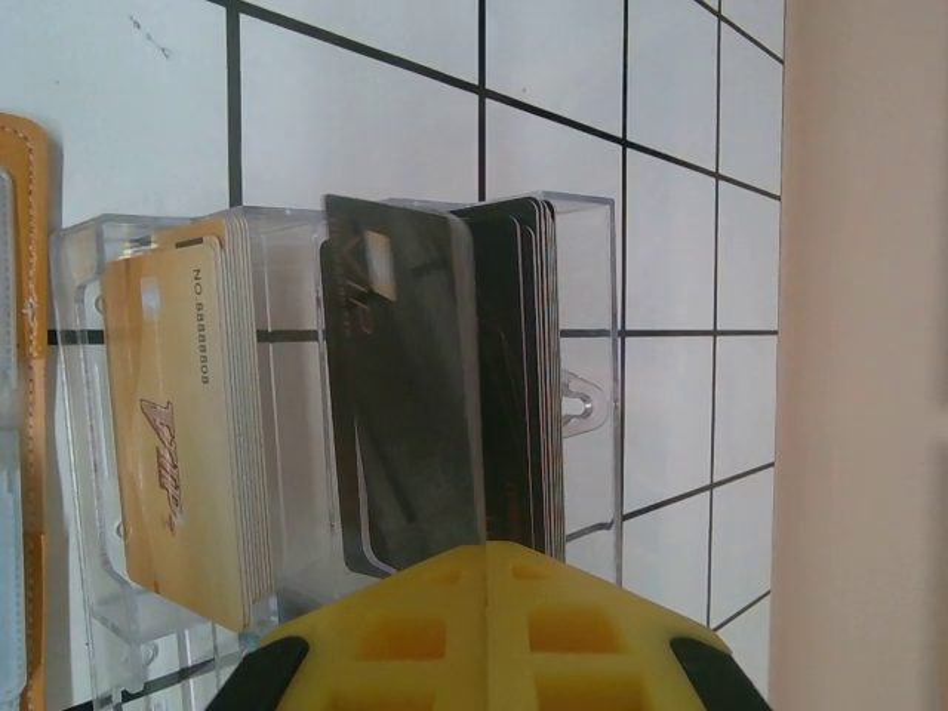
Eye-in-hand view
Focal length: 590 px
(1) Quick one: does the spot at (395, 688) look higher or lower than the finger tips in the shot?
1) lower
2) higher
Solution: 1
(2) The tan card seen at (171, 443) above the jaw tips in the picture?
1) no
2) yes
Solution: 2
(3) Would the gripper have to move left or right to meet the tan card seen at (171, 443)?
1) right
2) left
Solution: 2
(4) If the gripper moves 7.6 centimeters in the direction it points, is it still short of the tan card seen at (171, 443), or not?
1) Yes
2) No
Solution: 2
